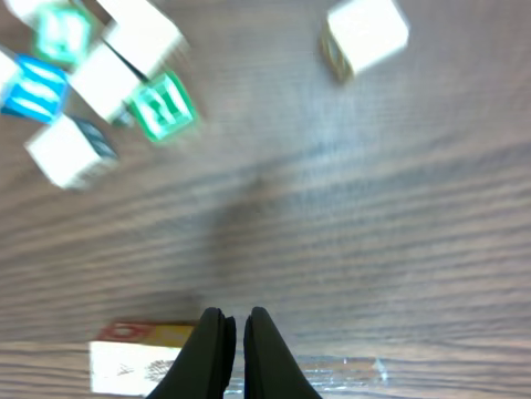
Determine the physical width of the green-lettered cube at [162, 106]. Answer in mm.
roughly 30mm
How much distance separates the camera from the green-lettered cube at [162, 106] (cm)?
roughly 19.1cm
